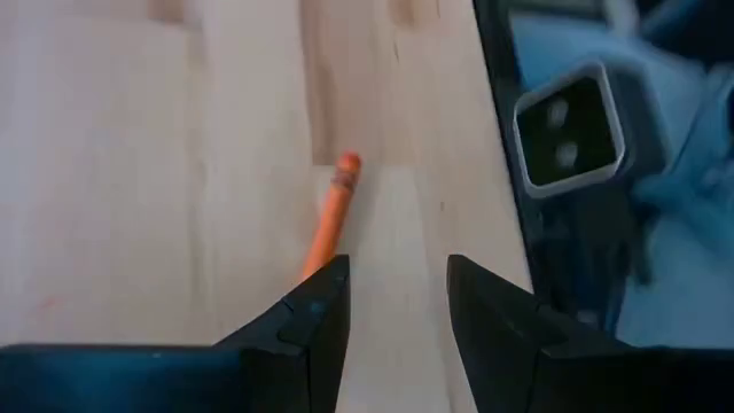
the orange-red crayon at 345,178 along-axis offset from fingertips = 41 millimeters
the orange-red crayon at 345,178 left-right offset relative to the gripper = left: 19 millimeters
